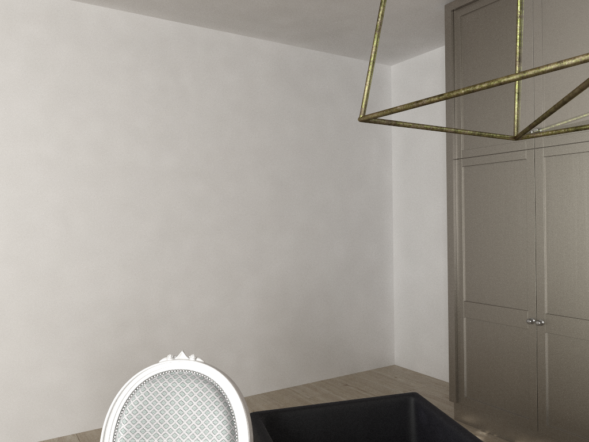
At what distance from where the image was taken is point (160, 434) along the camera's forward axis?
1.18m

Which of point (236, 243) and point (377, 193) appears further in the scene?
point (377, 193)

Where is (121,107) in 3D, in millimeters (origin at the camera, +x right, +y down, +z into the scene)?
(-998, -654, 2935)

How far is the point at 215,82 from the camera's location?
3.25 m

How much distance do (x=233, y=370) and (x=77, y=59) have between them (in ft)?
6.83

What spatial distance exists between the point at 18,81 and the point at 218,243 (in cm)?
143

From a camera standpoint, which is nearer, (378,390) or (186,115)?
(186,115)

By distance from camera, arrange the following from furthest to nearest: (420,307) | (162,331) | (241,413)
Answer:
(420,307)
(162,331)
(241,413)

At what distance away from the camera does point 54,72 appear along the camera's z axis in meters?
2.75

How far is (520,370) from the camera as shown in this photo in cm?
256

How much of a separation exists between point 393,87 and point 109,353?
2.81 metres

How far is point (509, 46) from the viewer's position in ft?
8.51

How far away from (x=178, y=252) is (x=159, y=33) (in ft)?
4.34

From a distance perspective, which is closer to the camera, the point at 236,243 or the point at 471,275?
the point at 471,275

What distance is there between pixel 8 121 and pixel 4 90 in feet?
0.52

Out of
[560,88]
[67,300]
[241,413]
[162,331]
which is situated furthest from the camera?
[162,331]

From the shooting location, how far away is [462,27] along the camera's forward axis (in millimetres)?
2844

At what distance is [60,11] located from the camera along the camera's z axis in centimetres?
277

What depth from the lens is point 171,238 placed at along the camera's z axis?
3087 millimetres

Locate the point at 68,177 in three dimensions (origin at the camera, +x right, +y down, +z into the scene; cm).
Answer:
(-123, -24, 278)

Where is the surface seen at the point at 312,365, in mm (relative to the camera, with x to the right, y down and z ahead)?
(125, 1026, 3631)

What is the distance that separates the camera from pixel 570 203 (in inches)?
92.1

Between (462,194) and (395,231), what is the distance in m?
1.22
